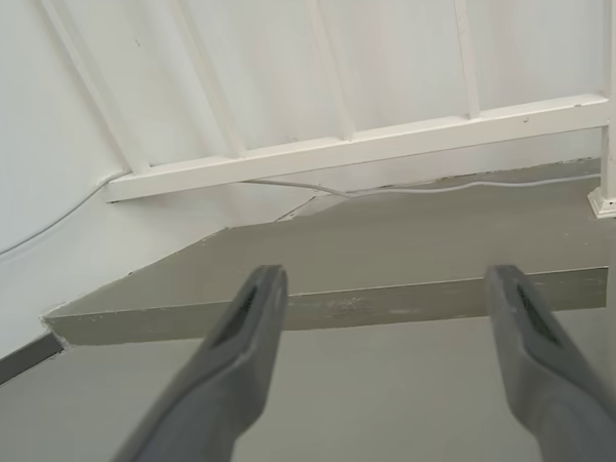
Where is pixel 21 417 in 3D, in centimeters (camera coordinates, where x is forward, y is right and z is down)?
(87.2, -46.9, 30.7)

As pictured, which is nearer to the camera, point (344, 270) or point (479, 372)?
point (479, 372)

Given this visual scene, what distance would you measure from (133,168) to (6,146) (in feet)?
0.62

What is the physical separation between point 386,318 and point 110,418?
1.476 feet

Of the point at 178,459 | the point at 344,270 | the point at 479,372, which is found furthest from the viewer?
the point at 344,270

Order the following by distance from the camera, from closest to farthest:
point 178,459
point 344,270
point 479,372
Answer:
point 178,459 < point 479,372 < point 344,270

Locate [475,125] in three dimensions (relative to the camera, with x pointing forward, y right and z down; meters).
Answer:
(0.705, 0.244, -0.153)

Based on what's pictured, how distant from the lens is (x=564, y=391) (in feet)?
0.23

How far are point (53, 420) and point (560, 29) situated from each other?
1.07 meters

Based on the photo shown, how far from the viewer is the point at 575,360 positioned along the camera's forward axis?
0.248ft

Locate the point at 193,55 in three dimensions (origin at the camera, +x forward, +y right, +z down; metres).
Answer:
(0.773, -0.167, -0.261)

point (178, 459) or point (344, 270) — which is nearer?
point (178, 459)

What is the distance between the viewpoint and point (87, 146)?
907 millimetres

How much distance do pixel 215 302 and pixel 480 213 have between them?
47.0 cm

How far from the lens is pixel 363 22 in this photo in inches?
36.02

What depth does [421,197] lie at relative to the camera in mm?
936

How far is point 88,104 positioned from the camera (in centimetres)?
88.5

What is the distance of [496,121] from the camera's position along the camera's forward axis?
69.6 cm

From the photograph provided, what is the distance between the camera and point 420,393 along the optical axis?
645mm

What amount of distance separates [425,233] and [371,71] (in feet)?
1.14

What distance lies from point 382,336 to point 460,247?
18.3 cm

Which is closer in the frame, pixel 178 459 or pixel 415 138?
pixel 178 459

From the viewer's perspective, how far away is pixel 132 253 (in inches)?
39.82
